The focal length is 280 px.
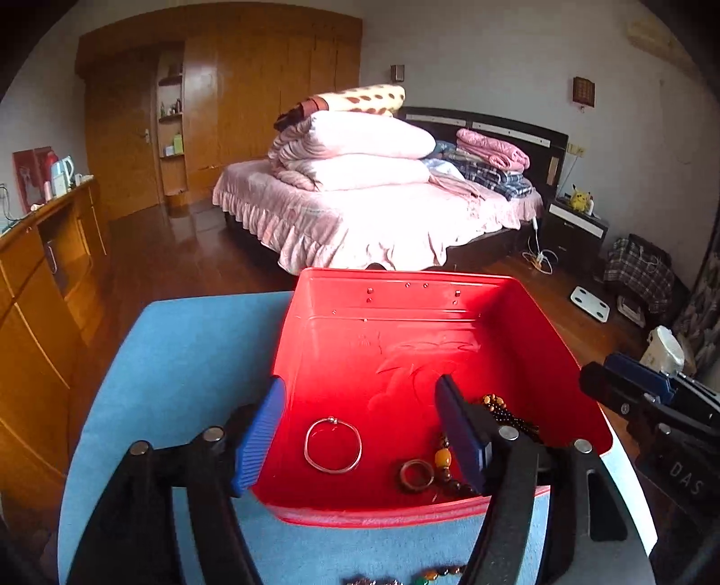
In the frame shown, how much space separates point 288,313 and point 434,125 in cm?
296.1

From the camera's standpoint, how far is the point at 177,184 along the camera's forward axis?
248.2 centimetres

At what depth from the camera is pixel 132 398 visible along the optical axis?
0.203 metres

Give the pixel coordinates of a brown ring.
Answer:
(415, 475)

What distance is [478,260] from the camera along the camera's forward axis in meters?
1.423

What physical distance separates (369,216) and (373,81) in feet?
10.415

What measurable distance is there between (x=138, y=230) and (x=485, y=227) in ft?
9.891

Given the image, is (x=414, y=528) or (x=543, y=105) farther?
(x=543, y=105)

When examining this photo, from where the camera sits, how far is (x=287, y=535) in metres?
0.137

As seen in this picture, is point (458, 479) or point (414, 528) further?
point (458, 479)

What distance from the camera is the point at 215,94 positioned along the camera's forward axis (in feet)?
6.608

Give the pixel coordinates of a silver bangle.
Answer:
(333, 446)

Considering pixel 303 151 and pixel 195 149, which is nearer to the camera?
pixel 303 151

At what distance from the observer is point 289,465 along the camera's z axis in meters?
0.182

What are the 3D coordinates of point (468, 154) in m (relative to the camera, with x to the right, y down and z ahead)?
(0.683, -0.964, 1.461)

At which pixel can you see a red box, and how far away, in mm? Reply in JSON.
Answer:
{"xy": [405, 297], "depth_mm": 308}

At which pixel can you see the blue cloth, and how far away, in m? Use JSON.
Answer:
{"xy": [180, 360], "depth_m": 0.253}

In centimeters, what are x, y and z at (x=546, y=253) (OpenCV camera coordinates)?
(137.3, -39.2, 168.3)

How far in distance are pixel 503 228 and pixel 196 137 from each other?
3.055m

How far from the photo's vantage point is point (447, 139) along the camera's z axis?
2.301 meters

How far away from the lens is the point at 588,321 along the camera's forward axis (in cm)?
118.1
